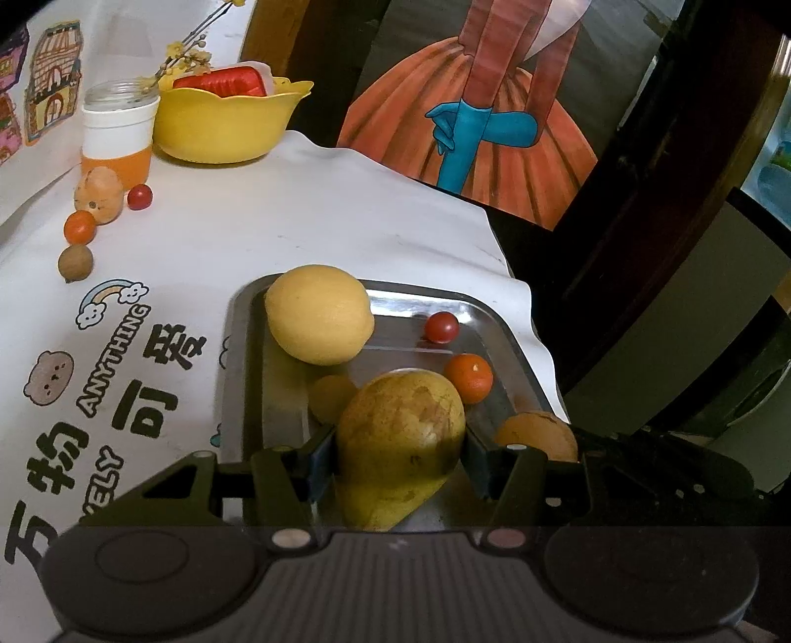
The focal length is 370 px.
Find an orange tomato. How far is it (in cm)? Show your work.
Pixel: (468, 371)
Opposite edges: (456, 355), (485, 397)
Apparent size = sqrt((485 - 456)^2 + (397 - 355)^2) = 51 px
Actual size ≈ 3.2 cm
Distance from the camera = focal length * actual size / apparent size = 370 * 3.2 / 51 = 23.2 cm
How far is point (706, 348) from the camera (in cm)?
52.3
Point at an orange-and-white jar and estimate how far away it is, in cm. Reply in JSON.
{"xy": [116, 132], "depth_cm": 21.1}
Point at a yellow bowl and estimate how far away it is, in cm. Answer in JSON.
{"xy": [198, 126], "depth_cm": 28.5}
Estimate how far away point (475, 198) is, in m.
0.823
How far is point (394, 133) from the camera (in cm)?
69.6
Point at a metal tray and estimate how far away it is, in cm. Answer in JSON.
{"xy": [265, 393], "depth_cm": 19.2}
